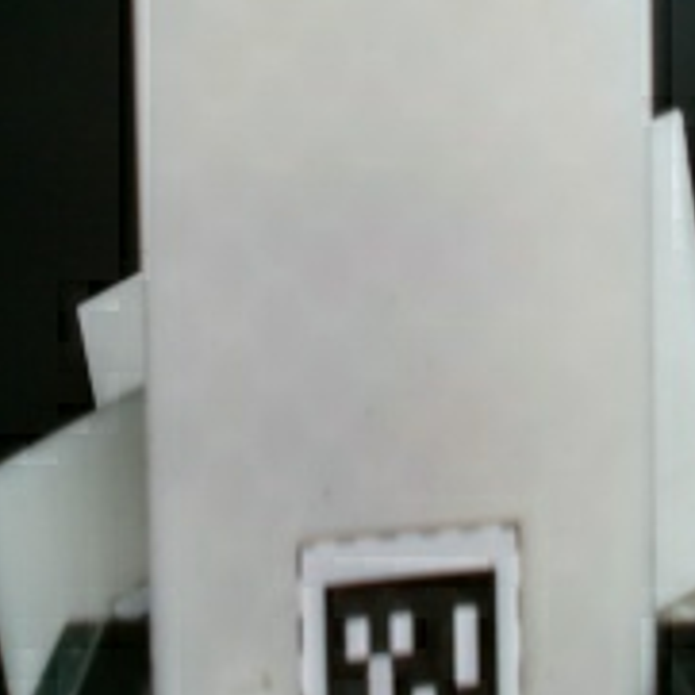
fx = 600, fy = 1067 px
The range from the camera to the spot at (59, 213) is 231 millimeters.
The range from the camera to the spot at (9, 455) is 235 millimeters.
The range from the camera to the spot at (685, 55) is 230 millimeters.
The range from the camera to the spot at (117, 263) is 232 millimeters.
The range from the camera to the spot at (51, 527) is 100 millimeters.
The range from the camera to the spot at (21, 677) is 100 millimeters.
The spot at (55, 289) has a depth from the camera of 233 millimeters.
